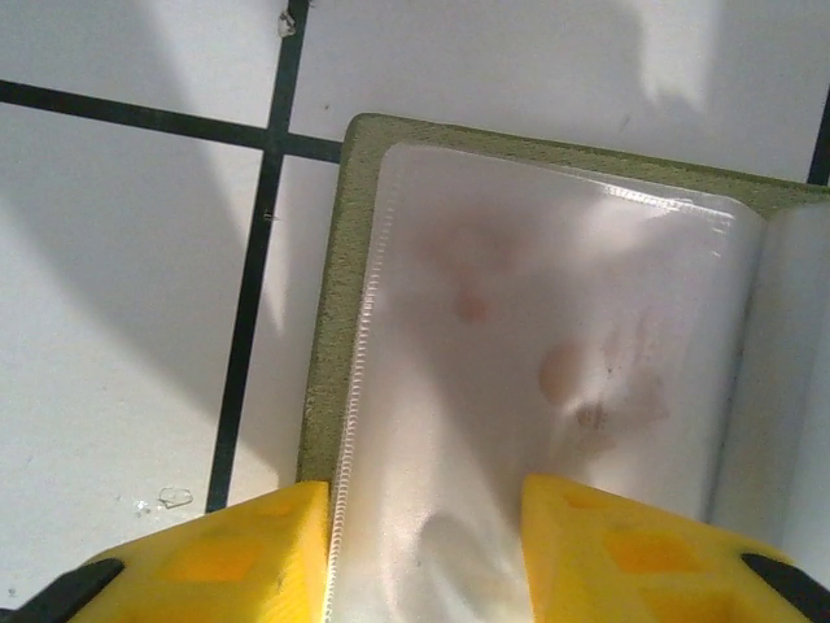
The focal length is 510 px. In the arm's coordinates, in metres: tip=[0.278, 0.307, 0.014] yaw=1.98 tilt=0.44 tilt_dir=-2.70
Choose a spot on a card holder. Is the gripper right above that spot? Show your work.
Card holder: pixel (545, 299)
Where the gripper would land: (426, 502)
Gap right in the image ≈ 0.023 m
Gap up in the image ≈ 0.037 m
Image right, in the arm's axes = (cos(yaw), sin(yaw)) = (cos(1.98), sin(1.98)) = (-0.398, 0.917)
Image up, in the arm's axes = (-sin(yaw), cos(yaw)) = (-0.917, -0.398)
Move = gap right × image right + gap up × image up = 0.023 × (-0.398, 0.917) + 0.037 × (-0.917, -0.398) = (-0.043, 0.006) m
Goal = tip + move = (0.278, 0.307) + (-0.043, 0.006) = (0.235, 0.313) m
Distance to move = √((-0.043)² + 0.006²) = 0.043 m
Lined up (within 0.02 m)? 0.043 ≥ 0.02, so no
